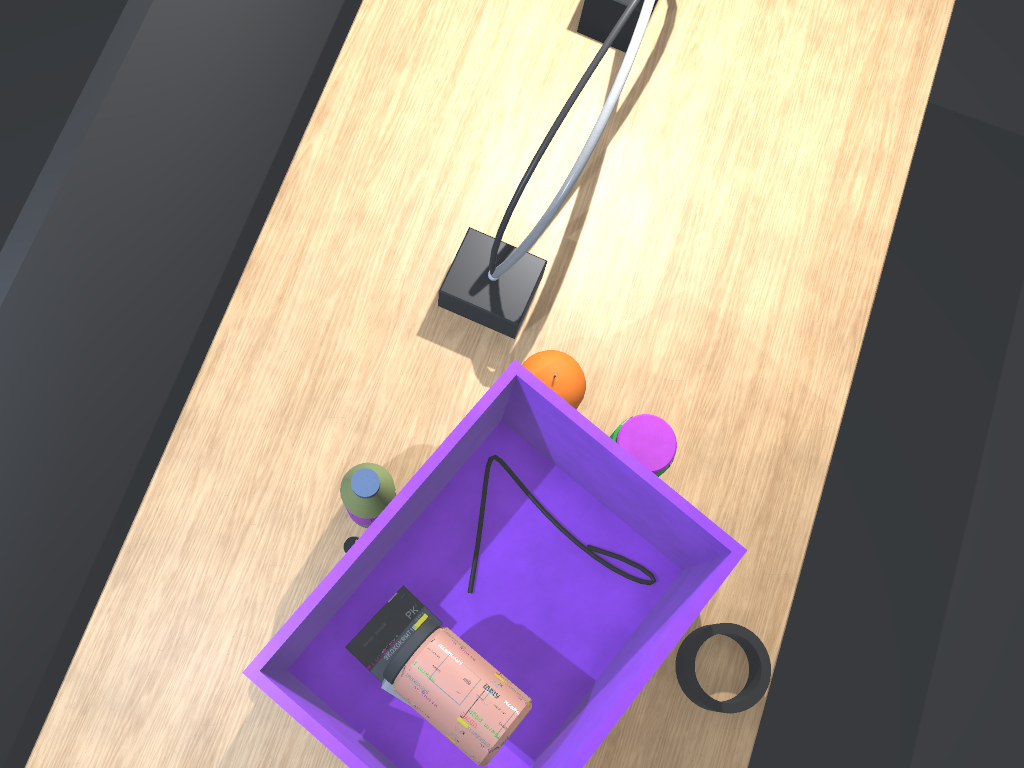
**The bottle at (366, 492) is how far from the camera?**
3.7 feet

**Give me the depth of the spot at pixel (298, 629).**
3.5 feet

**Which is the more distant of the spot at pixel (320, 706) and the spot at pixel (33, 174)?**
the spot at pixel (33, 174)

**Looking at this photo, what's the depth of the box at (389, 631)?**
4.0 feet

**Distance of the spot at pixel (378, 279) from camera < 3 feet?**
no

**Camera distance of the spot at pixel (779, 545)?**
4.3 feet

